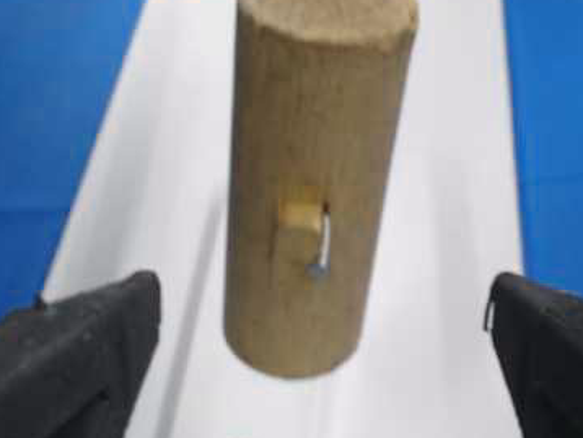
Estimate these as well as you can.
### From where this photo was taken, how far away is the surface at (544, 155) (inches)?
20.6 inches.

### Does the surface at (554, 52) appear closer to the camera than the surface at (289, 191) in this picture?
Nope.

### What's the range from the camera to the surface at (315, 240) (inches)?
8.3 inches.

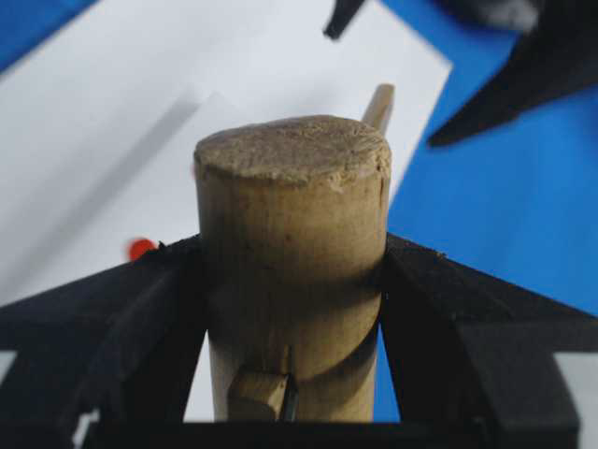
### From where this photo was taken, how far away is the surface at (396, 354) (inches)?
5.2 inches.

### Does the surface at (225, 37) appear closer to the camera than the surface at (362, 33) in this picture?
Yep.

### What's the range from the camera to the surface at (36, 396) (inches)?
3.5 inches.

